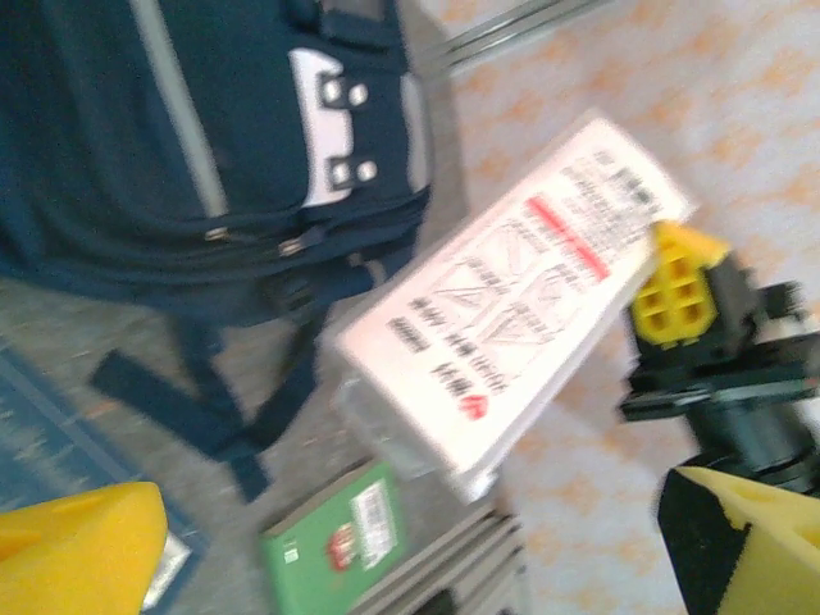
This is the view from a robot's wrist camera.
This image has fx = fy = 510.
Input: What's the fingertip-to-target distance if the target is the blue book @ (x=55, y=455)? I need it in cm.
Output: approx. 23.8 centimeters
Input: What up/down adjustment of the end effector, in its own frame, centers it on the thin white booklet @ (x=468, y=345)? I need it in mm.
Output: 35 millimeters down
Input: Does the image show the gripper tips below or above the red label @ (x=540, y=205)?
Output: below
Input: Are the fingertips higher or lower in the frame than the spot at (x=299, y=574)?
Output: higher
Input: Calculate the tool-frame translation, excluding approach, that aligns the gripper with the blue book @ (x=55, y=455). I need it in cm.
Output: 17.7 centimeters to the left, then 10.3 centimeters down
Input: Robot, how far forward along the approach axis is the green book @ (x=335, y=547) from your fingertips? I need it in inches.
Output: approx. 8.0 inches
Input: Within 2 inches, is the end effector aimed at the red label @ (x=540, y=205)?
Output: nope
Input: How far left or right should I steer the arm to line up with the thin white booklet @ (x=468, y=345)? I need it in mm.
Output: 24 millimeters to the right
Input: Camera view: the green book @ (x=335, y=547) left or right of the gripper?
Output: left
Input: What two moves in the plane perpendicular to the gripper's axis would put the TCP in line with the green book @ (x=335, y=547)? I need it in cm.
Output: 5.8 centimeters to the left, then 26.8 centimeters down
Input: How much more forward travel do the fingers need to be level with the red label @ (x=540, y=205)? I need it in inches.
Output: approx. 7.2 inches
